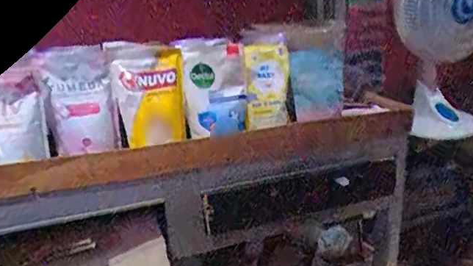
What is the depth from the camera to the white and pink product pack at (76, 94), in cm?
89.7
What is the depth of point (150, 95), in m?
0.886
